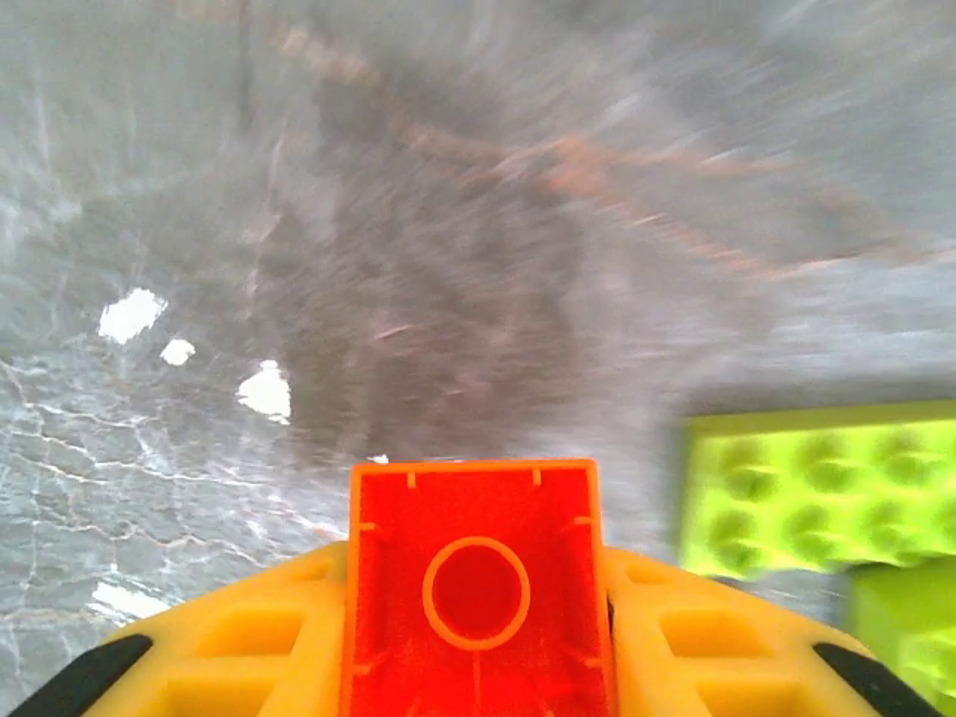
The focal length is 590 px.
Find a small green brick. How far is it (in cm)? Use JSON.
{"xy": [822, 489], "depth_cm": 11.0}
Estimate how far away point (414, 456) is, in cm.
11.3
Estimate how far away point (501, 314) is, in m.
0.10
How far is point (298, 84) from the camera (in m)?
0.09
